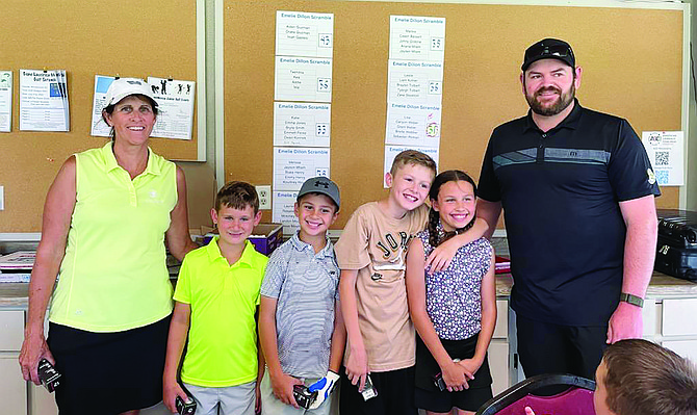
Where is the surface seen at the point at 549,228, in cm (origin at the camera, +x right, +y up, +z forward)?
(64, -7, 172)

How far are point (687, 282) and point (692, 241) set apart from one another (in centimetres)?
16

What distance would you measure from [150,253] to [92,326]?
0.27m

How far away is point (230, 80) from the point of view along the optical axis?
247cm

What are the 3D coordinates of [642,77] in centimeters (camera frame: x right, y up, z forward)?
(141, 63, 260)

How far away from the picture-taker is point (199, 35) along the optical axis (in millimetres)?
2443

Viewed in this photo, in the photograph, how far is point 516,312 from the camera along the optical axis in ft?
6.00

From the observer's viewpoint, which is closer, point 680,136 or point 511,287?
point 511,287

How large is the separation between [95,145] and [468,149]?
5.67ft

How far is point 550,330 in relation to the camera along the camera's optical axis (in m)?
1.74

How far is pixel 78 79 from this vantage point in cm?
241

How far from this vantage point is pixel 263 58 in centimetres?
248

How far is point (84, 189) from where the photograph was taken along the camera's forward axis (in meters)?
1.64

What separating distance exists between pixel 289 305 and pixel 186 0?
4.98 feet

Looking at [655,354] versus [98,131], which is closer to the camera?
[655,354]

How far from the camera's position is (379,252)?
5.79 feet

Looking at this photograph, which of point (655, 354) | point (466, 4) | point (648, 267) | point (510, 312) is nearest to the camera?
point (655, 354)

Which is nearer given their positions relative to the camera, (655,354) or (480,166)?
(655,354)

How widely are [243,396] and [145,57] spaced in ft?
5.11

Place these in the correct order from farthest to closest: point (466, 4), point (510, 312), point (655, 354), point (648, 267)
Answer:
point (466, 4) → point (510, 312) → point (648, 267) → point (655, 354)

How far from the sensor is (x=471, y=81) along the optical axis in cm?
255

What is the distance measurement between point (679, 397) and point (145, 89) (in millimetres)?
1586

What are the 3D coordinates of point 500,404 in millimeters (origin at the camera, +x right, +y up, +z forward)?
(314, -405, 1115)
